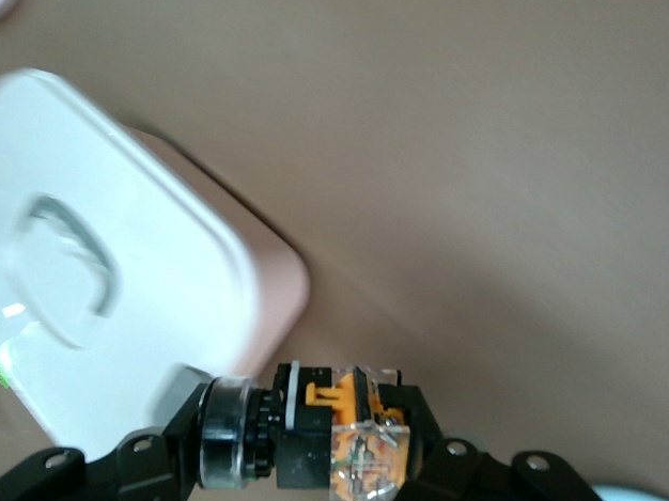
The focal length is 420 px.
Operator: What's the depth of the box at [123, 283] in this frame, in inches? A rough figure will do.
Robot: ~12 in
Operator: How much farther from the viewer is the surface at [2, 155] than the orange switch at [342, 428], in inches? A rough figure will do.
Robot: ~9 in
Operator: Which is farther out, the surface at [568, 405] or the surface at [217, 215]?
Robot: the surface at [568, 405]
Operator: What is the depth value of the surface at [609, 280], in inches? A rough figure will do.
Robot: ~13 in
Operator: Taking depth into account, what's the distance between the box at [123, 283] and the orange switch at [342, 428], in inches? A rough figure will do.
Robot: ~9 in
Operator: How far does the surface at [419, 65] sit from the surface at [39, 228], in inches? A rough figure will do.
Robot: ~14 in
